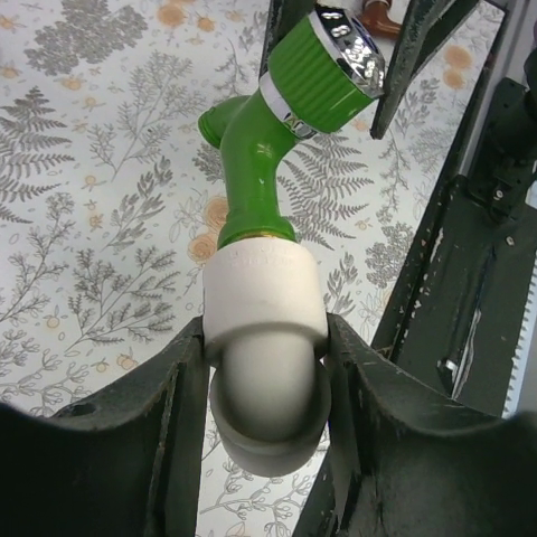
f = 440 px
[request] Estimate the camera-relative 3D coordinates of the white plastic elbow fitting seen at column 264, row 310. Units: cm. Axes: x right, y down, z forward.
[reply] (-0.3, 1.1, 11.7)
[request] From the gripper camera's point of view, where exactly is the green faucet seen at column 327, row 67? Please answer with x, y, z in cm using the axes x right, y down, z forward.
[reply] (1.7, -6.5, 14.1)
